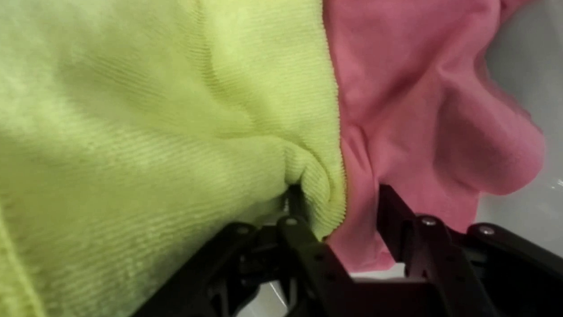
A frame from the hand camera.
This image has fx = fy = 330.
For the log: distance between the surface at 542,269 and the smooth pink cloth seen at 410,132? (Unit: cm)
The vector from the surface at 542,269 to the smooth pink cloth seen at 410,132 has a length of 8 cm.
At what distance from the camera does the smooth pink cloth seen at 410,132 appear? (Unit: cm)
The distance between the lens and the smooth pink cloth seen at 410,132 is 16 cm.
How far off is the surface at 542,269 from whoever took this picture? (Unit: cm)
The z-distance from the camera to the surface at 542,269 is 10 cm.
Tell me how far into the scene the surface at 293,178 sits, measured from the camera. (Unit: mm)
The estimated depth of the surface at 293,178 from the camera is 140 mm.
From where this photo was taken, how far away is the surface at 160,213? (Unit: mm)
The estimated depth of the surface at 160,213 from the camera is 105 mm.
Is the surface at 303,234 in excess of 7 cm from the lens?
Yes
